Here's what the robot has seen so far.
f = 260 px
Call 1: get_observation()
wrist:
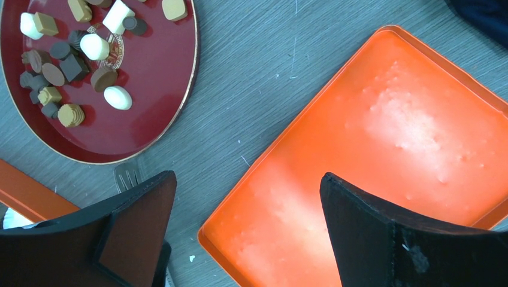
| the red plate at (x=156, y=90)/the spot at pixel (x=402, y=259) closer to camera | the spot at pixel (x=402, y=259) |
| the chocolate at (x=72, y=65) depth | 334 millimetres |
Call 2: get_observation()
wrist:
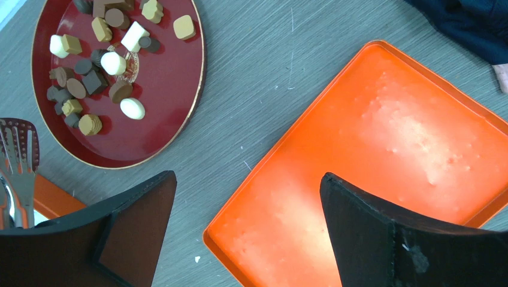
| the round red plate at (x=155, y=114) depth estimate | 366 millimetres |
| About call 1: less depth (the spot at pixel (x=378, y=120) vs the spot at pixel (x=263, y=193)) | the spot at pixel (x=378, y=120) |
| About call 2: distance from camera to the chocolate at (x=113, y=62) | 359 millimetres |
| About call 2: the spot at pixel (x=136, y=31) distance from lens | 346 millimetres |
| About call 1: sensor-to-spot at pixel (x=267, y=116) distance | 297 millimetres |
